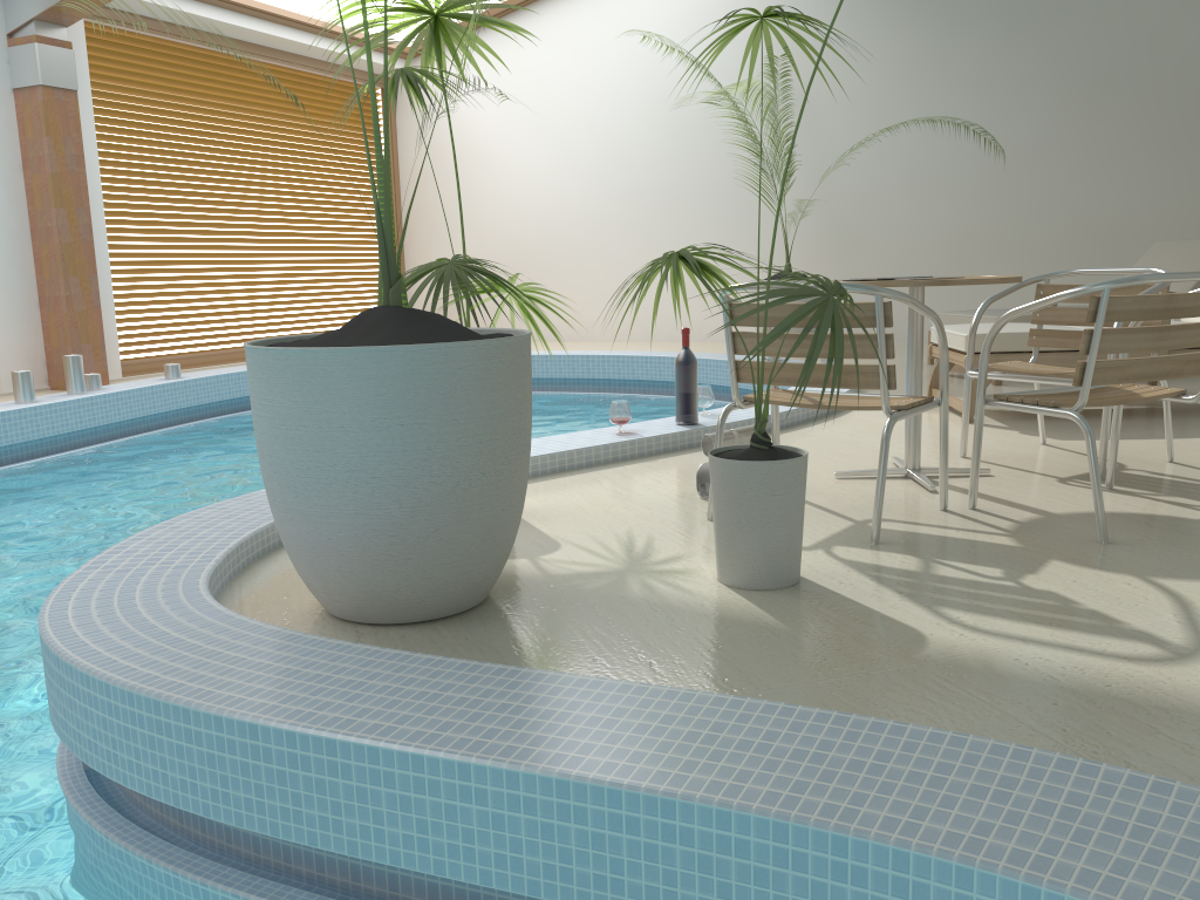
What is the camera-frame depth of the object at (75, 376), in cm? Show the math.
Edges: (72, 354), (76, 394)
True size across the view ≈ 26.4 cm
Apparent size = √((76 − 72)² + (394 − 354)²) = 40 px
Focal length ≈ 1040 px
Distance from the camera = focal length × true size ÷ apparent size = 1040 × 26.4 ÷ 40 = 686.4 cm
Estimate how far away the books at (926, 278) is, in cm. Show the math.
Edges: (876, 279), (964, 278)
True size across the view ≈ 30.8 cm
Apparent size = √((964 − 876)² + (279 − 278)²) = 88 px
Distance from the camera = focal length × true size ÷ apparent size = 1040 × 30.8 ÷ 88 = 364.0 cm
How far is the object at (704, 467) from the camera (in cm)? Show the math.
Edges: (735, 429), (700, 498)
True size across the view ≈ 27.2 cm
Apparent size = √((735 − 700)² + (498 − 429)²) = 77 px
Distance from the camera = focal length × true size ÷ apparent size = 1040 × 27.2 ÷ 77 = 367.4 cm
